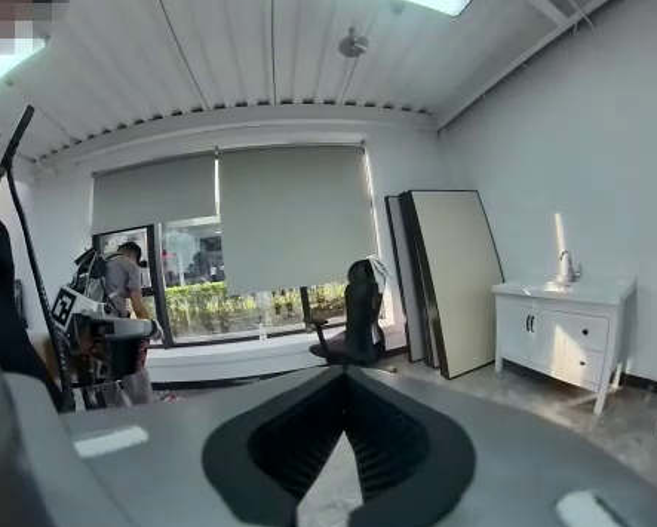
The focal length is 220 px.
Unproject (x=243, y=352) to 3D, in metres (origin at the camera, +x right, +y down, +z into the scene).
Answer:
(-0.906, 0.946, 2.256)

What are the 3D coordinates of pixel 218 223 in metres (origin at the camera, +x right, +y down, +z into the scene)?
(-1.287, -0.460, 2.487)

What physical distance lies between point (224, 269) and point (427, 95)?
3139 millimetres

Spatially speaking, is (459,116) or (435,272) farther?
(459,116)

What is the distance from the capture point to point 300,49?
147.7 cm

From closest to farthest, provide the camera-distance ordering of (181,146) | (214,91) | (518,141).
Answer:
(518,141)
(214,91)
(181,146)

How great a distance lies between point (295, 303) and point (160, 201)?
2.060 m

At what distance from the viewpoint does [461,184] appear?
2.483 metres

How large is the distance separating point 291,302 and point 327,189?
4.620 feet

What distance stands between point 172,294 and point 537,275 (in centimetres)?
396.1

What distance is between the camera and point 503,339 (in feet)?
5.237

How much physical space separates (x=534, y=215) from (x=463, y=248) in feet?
2.544

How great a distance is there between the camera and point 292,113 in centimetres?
225.0

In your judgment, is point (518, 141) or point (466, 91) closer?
point (518, 141)

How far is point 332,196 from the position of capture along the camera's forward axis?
2.615 m

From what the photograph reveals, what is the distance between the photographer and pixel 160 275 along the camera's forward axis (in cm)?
239.8

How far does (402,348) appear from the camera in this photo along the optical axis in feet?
8.279

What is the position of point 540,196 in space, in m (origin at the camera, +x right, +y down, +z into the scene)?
(1.919, -0.603, 1.486)

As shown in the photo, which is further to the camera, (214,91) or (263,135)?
(263,135)

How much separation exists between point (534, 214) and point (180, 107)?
380.6 cm

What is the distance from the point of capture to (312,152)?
8.482 ft

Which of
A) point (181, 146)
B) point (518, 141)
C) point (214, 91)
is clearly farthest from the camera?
point (181, 146)

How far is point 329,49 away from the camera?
1.501m
